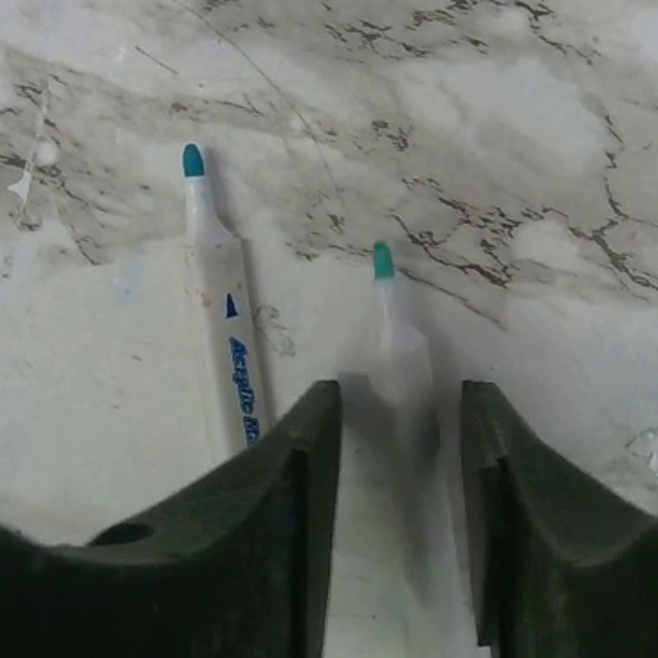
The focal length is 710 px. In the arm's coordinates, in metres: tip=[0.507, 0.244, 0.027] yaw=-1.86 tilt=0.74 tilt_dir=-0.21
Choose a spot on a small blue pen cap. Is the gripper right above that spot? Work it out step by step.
Small blue pen cap: pixel (193, 159)
Going straight down, the gripper lands at: (405, 388)
Gap right in the image ~ -0.043 m
Gap up in the image ~ 0.049 m
Image right, in the arm's axes = (cos(yaw), sin(yaw)) = (cos(-1.86), sin(-1.86)) = (-0.285, -0.958)
Image up, in the arm's axes = (-sin(yaw), cos(yaw)) = (0.958, -0.285)
Move = gap right * image right + gap up * image up = -0.043 * (-0.285, -0.958) + 0.049 * (0.958, -0.285) = (0.059, 0.027) m
New position = tip + move = (0.507, 0.244) + (0.059, 0.027) = (0.566, 0.271) m
Distance to move = sqrt(0.059**2 + 0.027**2) = 0.065 m
Lined up (within 0.02 m)? 0.065 >= 0.02, so no
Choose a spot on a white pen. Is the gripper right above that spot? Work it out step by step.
White pen: pixel (219, 283)
Going straight down, the gripper lands at: (405, 388)
Gap right in the image ~ -0.039 m
Gap up in the image ~ 0.023 m
Image right, in the arm's axes = (cos(yaw), sin(yaw)) = (cos(-1.86), sin(-1.86)) = (-0.285, -0.958)
Image up, in the arm's axes = (-sin(yaw), cos(yaw)) = (0.958, -0.285)
Move = gap right * image right + gap up * image up = -0.039 * (-0.285, -0.958) + 0.023 * (0.958, -0.285) = (0.033, 0.031) m
New position = tip + move = (0.507, 0.244) + (0.033, 0.031) = (0.540, 0.275) m
Distance to move = sqrt(0.033**2 + 0.031**2) = 0.045 m
Lined up (within 0.02 m)? 0.045 >= 0.02, so no
